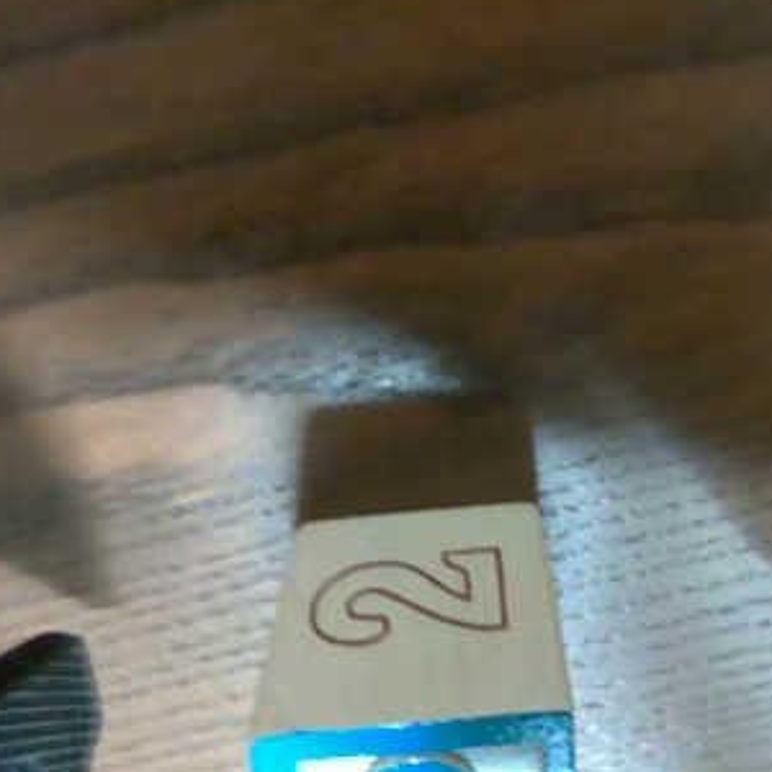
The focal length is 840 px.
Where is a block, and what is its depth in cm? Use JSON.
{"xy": [413, 737], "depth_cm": 7.3}
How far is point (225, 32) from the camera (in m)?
0.07
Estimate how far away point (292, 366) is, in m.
0.09
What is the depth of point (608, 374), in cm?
9.1
